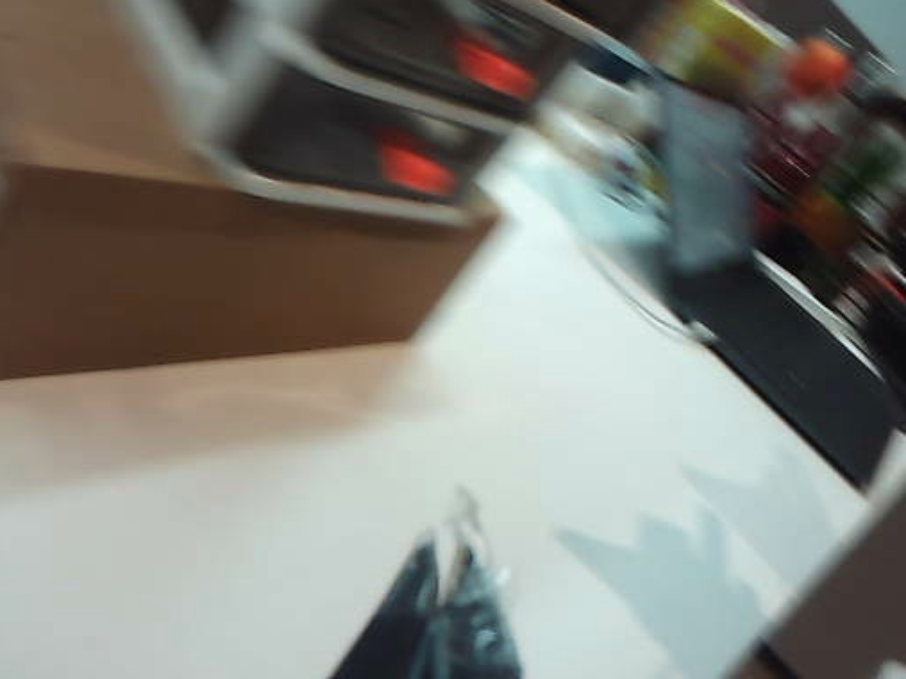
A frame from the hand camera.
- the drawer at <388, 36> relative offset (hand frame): Left 4.0 centimeters, up 0.9 centimeters, forward 21.5 centimeters
